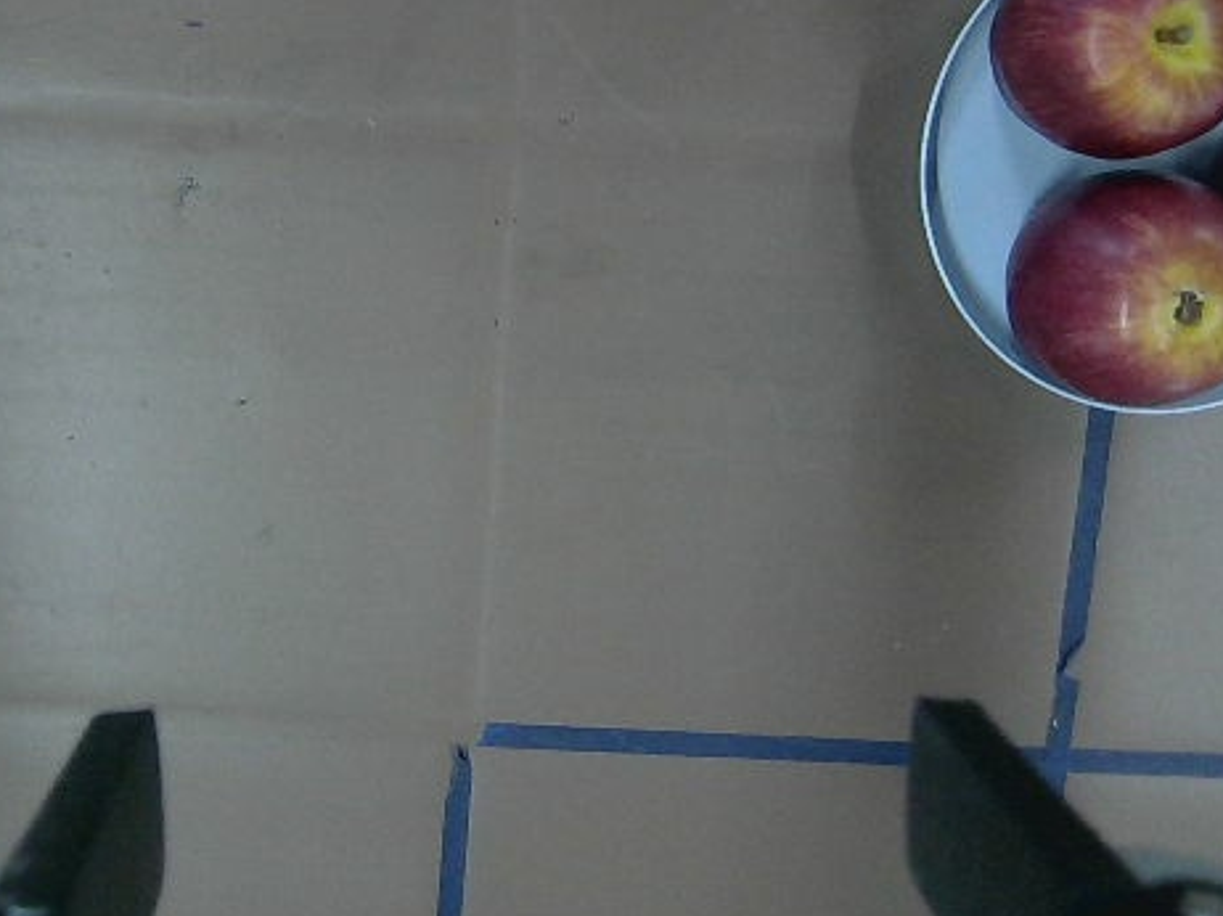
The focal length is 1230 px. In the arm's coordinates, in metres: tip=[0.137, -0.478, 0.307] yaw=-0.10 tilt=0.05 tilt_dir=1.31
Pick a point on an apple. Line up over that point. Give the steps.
Apple: pixel (1129, 38)
Where the gripper would land: (465, 396)
Gap right in the image ≈ 0.207 m
Gap up in the image ≈ 0.119 m
Image right, in the arm's axes = (cos(yaw), sin(yaw)) = (cos(-0.10), sin(-0.10)) = (0.995, -0.100)
Image up, in the arm's axes = (-sin(yaw), cos(yaw)) = (0.100, 0.995)
Move = gap right × image right + gap up × image up = 0.207 × (0.995, -0.100) + 0.119 × (0.100, 0.995) = (0.218, 0.098) m
Goal = tip + move = (0.137, -0.478) + (0.218, 0.098) = (0.355, -0.380) m
Length of the move = √(0.218² + 0.098²) = 0.239 m
Lined up before the move (within 0.02 m)? 0.239 ≥ 0.02, so no
